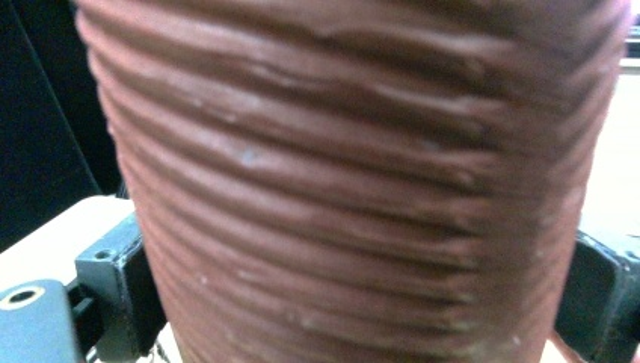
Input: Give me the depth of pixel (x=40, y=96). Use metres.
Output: About 0.993 m
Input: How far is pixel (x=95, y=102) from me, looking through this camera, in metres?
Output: About 1.170 m
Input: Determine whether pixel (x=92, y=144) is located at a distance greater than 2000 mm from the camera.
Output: No
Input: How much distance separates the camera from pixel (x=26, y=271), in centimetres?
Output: About 40.0 cm
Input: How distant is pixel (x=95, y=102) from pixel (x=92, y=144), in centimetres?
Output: About 15.2 cm
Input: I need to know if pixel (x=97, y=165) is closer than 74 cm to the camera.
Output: No
